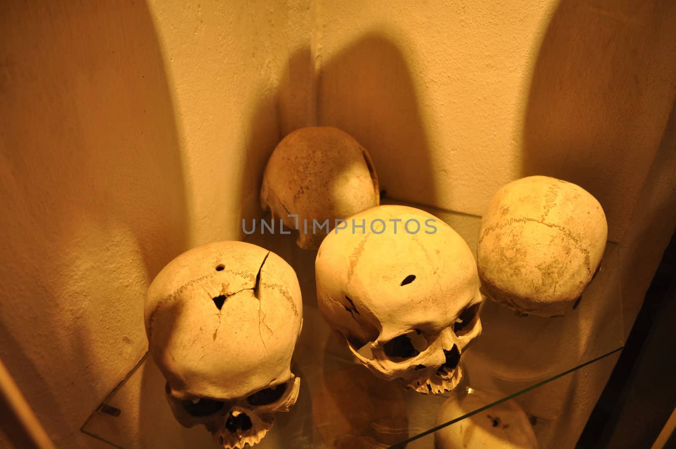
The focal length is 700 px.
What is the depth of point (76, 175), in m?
0.523
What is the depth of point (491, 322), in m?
0.692
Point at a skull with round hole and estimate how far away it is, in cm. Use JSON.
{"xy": [402, 295], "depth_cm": 57.4}
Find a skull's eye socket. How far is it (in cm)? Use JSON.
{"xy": [405, 345], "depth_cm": 64.5}
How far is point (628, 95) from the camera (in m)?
0.661
